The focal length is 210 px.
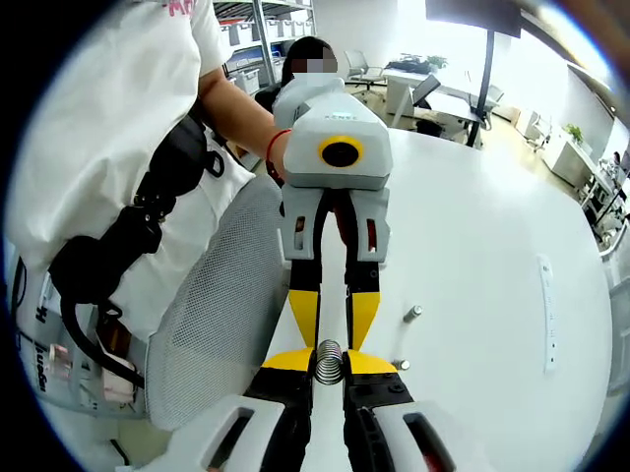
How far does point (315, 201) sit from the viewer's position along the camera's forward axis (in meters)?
0.157

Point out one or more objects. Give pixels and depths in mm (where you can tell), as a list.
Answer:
- grey mesh chair (218,315)
- spring (327,363): 101 mm

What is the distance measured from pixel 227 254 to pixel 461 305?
400 mm

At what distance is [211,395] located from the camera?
0.739 ft

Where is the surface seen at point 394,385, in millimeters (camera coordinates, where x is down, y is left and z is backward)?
(56, -29, -71)

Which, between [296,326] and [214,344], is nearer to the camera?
[214,344]

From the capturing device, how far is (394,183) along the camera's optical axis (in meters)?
0.472

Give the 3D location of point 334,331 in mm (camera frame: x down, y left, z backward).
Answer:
(127, -16, -313)

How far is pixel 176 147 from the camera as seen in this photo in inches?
6.22

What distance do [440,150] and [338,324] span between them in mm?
610

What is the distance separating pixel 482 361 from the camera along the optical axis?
24.5 cm

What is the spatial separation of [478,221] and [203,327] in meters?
0.585

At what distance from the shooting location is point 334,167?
0.130 metres

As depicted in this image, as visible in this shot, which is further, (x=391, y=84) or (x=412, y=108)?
(x=412, y=108)

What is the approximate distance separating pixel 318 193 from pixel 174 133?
0.576ft

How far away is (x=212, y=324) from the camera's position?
26.3 cm

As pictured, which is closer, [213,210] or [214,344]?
[213,210]

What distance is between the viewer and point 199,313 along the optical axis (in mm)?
248
